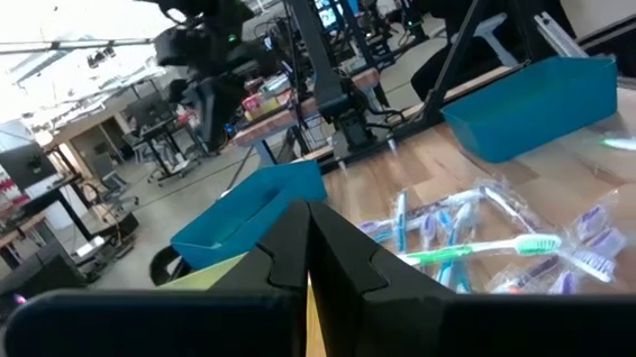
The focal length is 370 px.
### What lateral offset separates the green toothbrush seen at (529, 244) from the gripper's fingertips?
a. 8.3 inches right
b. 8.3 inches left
a

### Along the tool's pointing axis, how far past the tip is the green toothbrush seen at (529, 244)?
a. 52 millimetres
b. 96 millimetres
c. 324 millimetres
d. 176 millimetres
d

